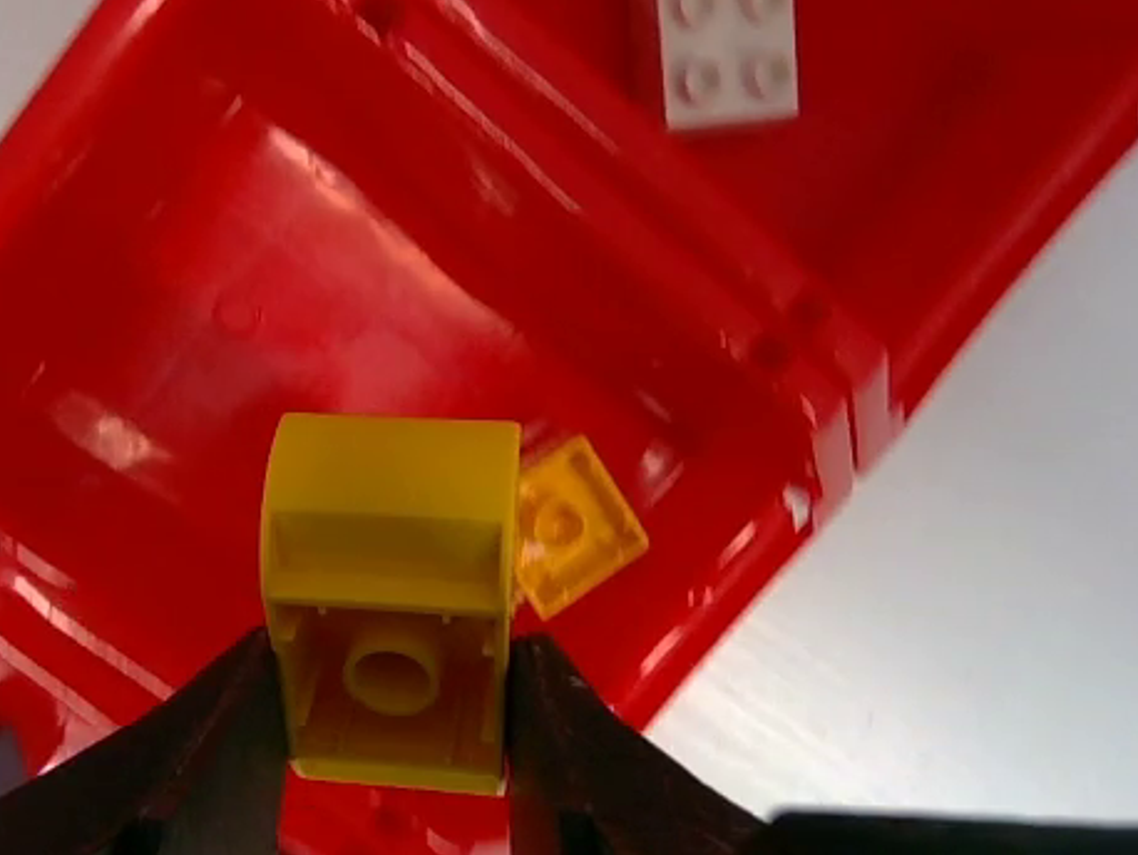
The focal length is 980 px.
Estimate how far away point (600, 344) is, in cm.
22.0
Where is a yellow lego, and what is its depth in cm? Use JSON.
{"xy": [386, 597], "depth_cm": 12.1}
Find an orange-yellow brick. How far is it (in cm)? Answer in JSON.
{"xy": [572, 528], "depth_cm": 23.0}
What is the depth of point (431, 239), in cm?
23.5
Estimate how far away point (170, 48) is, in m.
0.164
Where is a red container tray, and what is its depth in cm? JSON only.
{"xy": [137, 254], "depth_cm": 23.1}
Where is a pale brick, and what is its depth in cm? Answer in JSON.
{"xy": [726, 31], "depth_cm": 21.5}
